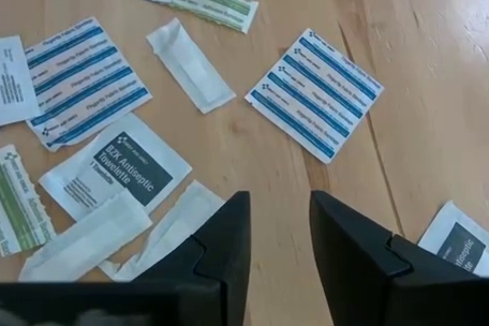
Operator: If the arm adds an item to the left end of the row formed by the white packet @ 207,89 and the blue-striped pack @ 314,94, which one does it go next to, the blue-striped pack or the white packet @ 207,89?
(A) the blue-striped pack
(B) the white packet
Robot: (B) the white packet
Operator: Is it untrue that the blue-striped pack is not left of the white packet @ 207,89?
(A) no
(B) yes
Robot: (A) no
